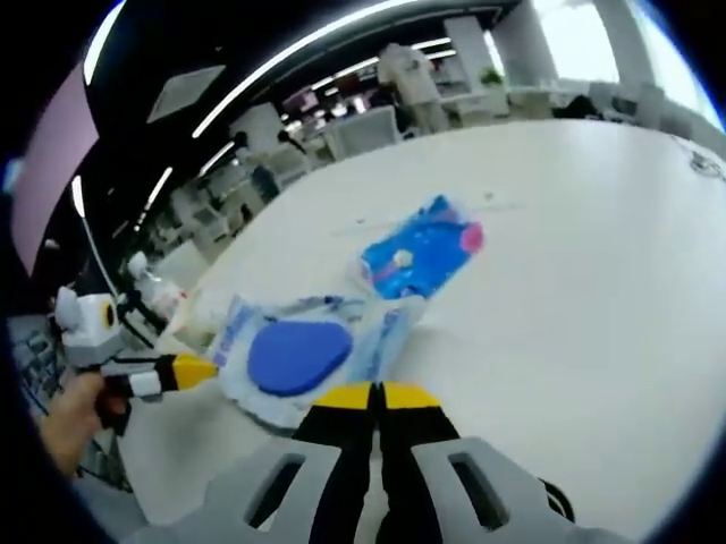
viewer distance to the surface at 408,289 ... 22cm.
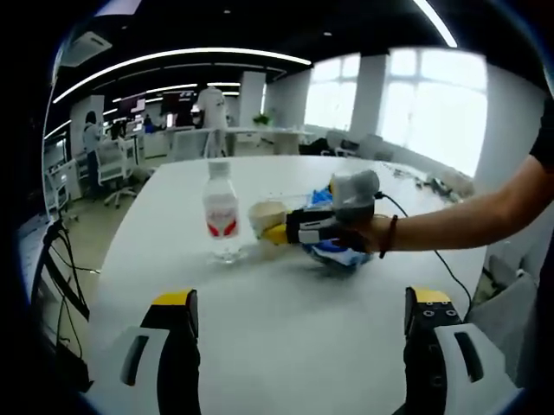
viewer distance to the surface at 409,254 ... 38cm.
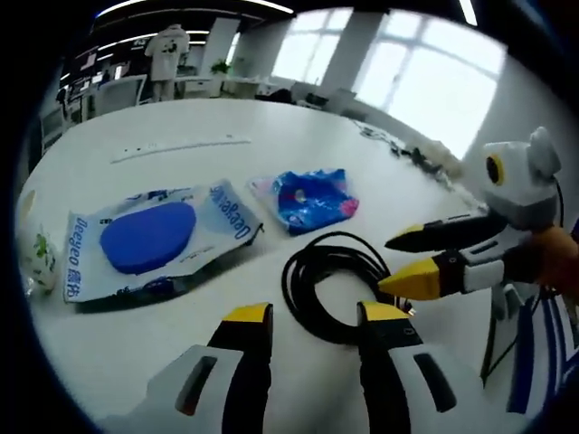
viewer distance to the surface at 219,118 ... 44cm.
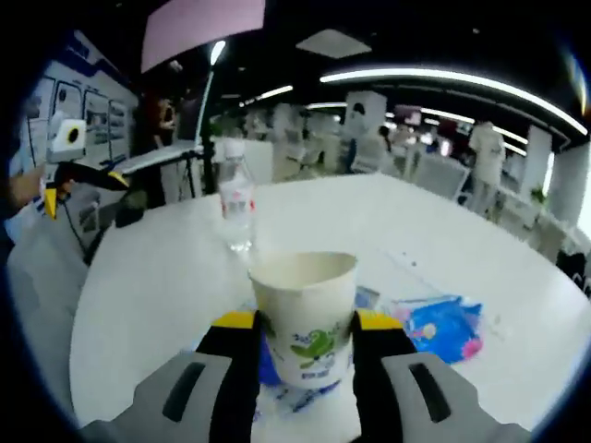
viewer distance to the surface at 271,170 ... 206cm.
